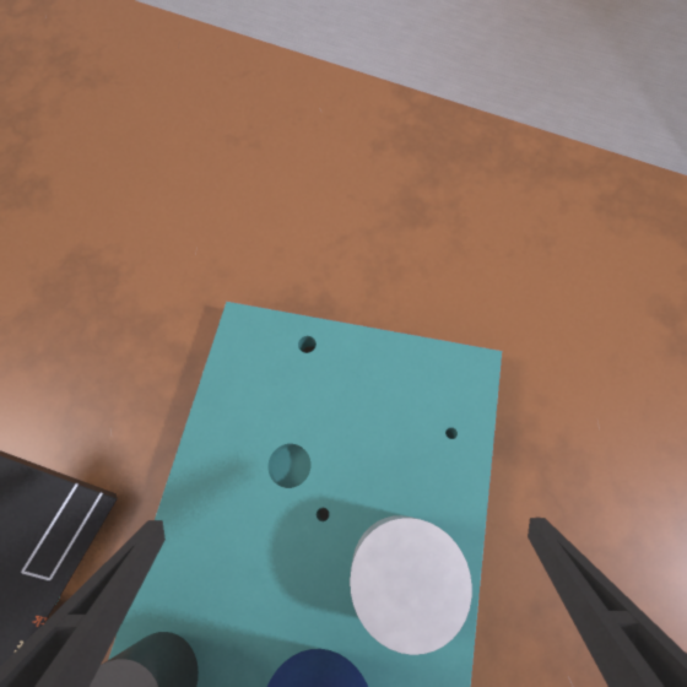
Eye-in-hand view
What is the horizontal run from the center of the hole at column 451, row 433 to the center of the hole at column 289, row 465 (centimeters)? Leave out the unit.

7.5

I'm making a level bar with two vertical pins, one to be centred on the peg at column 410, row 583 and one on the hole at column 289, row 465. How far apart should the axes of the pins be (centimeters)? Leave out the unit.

6.4

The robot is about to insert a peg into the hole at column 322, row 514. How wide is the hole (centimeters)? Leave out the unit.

0.6

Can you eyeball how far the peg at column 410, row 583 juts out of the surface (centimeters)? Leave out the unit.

3.2

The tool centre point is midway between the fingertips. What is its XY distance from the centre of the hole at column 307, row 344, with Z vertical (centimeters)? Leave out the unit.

8.2

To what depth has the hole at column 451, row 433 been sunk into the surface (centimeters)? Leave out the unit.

0.9

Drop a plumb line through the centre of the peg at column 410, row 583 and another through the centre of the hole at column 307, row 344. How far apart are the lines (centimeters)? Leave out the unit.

10.8

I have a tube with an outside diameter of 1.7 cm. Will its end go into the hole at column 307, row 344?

no

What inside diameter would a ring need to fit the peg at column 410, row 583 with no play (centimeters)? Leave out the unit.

4.1

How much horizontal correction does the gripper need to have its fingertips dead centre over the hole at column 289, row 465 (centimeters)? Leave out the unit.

3.5

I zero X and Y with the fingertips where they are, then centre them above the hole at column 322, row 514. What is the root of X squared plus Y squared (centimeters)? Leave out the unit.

1.3

